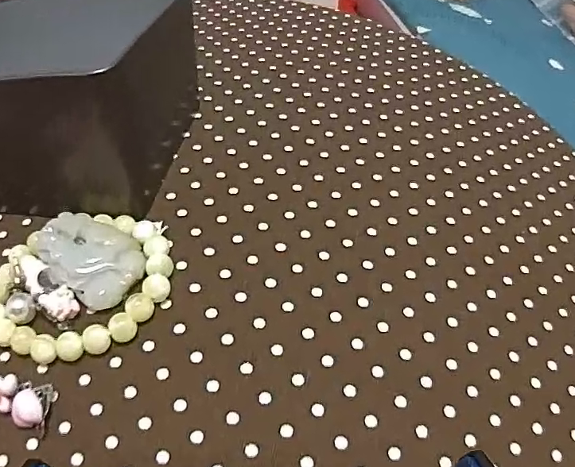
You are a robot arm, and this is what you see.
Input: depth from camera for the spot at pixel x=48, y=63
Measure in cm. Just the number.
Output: 15.5
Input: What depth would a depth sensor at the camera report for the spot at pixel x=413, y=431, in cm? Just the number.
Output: 14.1
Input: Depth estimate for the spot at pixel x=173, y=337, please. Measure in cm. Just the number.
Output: 15.9
